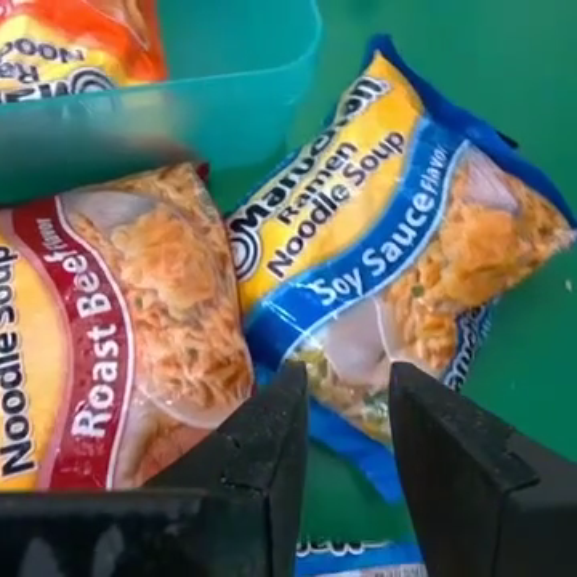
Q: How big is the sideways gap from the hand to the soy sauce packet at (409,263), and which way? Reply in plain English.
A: Seen from the wrist camera, the soy sauce packet at (409,263) is offset from the fingertips by 2.6 centimetres to the right.
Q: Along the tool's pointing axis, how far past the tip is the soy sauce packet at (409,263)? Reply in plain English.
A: The soy sauce packet at (409,263) lies ahead of the gripper tips, along the gripper axis, by 7.6 centimetres.
